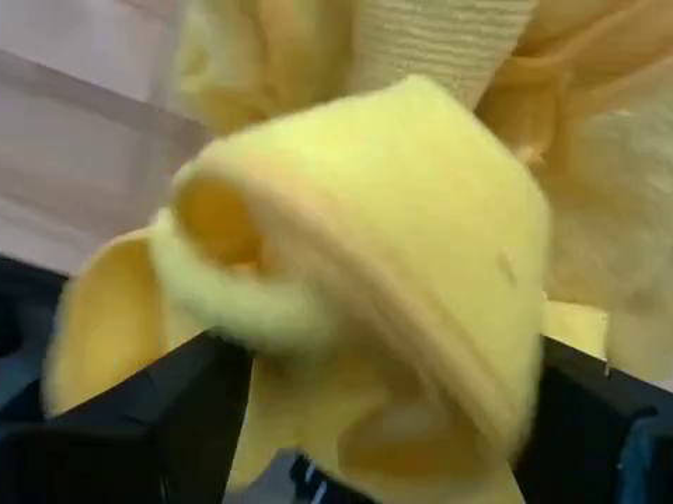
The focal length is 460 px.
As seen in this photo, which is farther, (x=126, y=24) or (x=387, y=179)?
(x=126, y=24)

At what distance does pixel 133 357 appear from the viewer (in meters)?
0.119

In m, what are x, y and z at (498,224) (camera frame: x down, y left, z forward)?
(-0.005, -0.031, 0.088)

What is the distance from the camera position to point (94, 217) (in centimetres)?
21.7

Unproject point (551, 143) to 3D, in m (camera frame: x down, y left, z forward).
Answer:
(-0.037, -0.074, 0.157)

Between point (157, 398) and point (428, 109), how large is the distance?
0.237 feet

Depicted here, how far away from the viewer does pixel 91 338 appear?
12.0 cm

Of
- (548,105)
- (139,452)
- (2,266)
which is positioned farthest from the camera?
(2,266)

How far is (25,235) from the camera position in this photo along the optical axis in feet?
0.713

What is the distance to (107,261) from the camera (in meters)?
0.120

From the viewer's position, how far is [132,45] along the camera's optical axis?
0.626ft

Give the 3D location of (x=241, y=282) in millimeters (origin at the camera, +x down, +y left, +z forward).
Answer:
(6, 18, 86)

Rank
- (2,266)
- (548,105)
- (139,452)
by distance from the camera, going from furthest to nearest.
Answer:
(2,266) → (548,105) → (139,452)

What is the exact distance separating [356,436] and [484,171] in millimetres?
61

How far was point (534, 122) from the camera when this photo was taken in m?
0.155

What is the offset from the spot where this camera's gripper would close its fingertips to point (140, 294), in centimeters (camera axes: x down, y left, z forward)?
(-0.7, 6.0, 1.0)

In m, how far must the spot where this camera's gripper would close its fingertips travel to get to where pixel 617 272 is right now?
0.108

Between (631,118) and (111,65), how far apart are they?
0.200 metres

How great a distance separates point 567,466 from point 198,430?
58 millimetres

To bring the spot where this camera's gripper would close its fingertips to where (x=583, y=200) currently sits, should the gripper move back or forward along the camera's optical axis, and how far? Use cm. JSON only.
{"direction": "forward", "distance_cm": 5.1}

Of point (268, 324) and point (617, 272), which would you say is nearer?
point (268, 324)

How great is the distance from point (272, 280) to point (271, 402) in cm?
3.1

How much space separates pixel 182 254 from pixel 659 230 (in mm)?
152

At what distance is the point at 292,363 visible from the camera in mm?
92

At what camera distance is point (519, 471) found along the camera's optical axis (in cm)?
8.4

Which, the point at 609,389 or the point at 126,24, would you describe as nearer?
the point at 609,389

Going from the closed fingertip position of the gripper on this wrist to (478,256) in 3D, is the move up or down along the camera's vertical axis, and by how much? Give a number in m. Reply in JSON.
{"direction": "up", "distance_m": 0.018}
